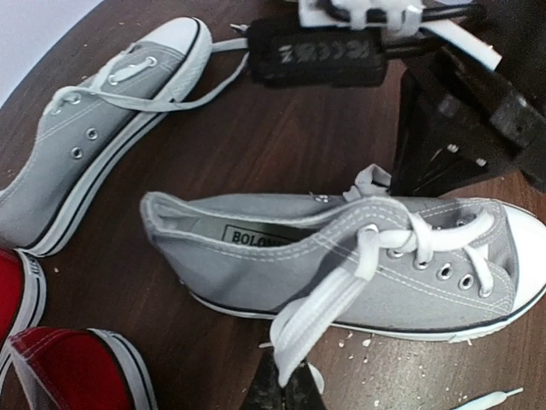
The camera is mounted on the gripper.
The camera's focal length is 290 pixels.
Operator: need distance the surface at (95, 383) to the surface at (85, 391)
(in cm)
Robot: 0.8 cm
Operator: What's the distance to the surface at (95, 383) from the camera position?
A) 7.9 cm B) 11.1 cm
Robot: B)
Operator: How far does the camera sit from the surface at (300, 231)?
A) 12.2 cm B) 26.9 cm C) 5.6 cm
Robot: A)
